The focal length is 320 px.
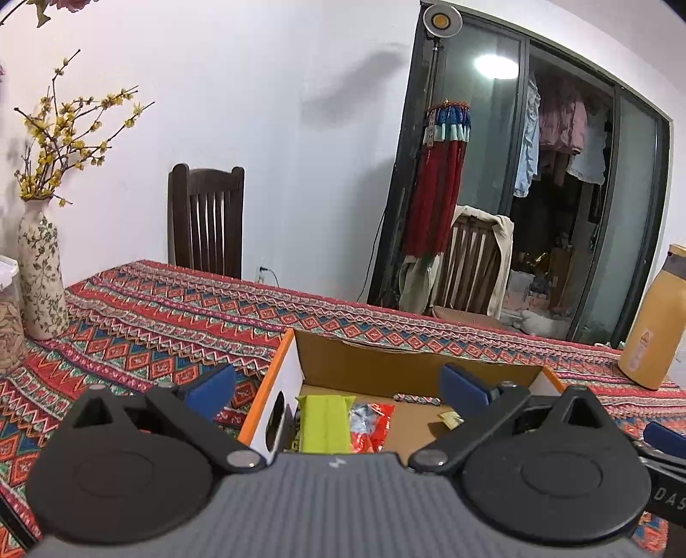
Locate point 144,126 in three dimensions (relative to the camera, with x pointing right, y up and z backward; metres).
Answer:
(-0.425, 0.349, -0.544)

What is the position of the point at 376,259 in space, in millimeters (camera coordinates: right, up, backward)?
(223, 163, -1903)

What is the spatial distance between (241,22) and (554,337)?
10.087 feet

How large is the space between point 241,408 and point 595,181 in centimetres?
329.9

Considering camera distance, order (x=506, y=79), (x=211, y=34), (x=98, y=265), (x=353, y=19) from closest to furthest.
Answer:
(x=98, y=265)
(x=211, y=34)
(x=353, y=19)
(x=506, y=79)

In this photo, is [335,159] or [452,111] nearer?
[452,111]

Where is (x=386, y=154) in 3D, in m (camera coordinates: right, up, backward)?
(0.273, 0.757, -1.720)

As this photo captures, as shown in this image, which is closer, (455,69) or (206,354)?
(206,354)

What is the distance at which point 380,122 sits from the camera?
1.66m

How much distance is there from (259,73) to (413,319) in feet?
3.49

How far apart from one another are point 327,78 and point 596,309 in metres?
2.52

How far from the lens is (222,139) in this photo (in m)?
0.91

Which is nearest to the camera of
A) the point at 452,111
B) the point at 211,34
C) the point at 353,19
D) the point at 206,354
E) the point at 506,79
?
the point at 206,354

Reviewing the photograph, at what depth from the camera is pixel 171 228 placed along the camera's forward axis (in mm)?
761

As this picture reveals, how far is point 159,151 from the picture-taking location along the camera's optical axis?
62.8 centimetres

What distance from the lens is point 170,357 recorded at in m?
0.35

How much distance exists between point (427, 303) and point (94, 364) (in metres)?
1.45

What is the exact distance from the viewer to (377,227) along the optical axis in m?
1.86

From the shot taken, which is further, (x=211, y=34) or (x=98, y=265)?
(x=211, y=34)

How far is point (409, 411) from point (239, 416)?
0.19 metres

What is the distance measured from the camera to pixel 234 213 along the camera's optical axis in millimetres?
1068

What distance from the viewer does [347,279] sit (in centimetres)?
195.6

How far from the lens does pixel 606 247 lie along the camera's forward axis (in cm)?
174.7
